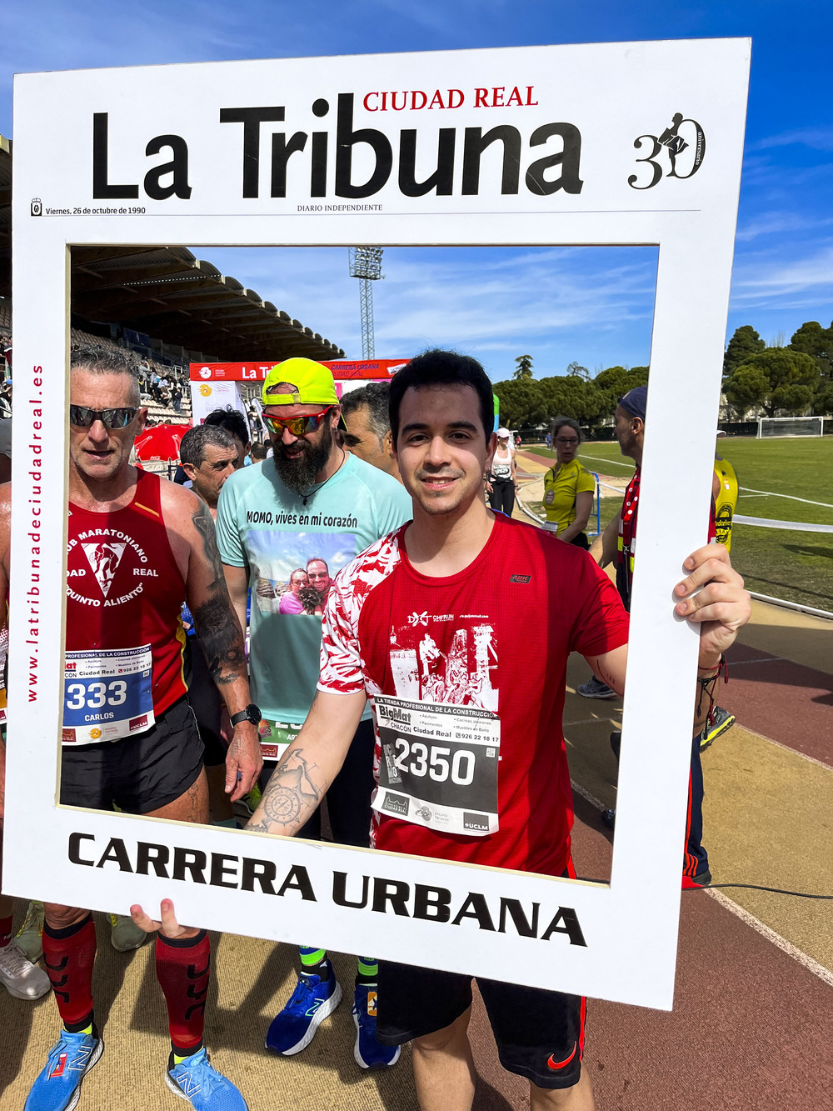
[request] In the real world, how wide is the red compression sock at (185, 987)? Round it.
[reply] Approximately 0.1 m.
[request] In the real world, how wide is the shoe with blue laces at (303, 1013)? Round it.
[reply] Approximately 0.1 m.
[request] In the real world, how wide is the white photo frame prop? Round it.
[reply] Approximately 0.9 m.
[request] Give the 3D distance separating the blue running shoe at (368, 1033) and the neon yellow cap at (303, 383). Round it.
[reply] Approximately 1.5 m.
[request] Of the white photo frame prop and the neon yellow cap at (303, 383), which has the smaller depth?
[reply] The white photo frame prop.
